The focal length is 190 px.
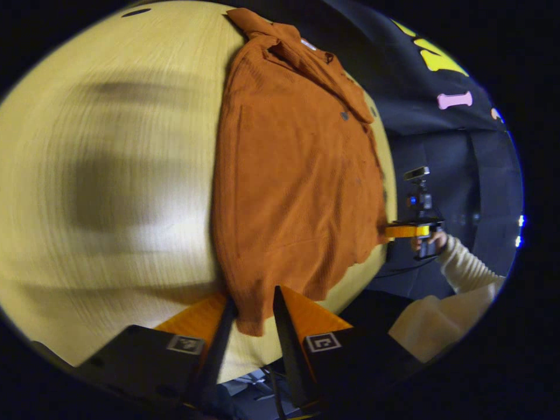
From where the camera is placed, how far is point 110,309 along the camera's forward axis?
0.071 m

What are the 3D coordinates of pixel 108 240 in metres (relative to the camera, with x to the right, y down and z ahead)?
(-0.107, 0.022, 0.079)

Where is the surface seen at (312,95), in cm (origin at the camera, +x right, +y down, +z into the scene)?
(5.9, -20.5, 24.4)

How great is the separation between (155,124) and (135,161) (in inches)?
1.37

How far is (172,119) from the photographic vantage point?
0.349 ft

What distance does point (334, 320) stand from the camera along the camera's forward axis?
3.57 inches

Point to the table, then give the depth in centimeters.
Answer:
(102,175), 7.5 centimeters

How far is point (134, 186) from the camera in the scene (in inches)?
3.64

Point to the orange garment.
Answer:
[298, 186]

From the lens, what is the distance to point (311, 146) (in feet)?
0.735

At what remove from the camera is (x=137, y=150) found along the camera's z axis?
3.60 inches

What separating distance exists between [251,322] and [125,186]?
15.9 cm

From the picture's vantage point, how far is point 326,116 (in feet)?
0.886

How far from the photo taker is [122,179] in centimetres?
8.6
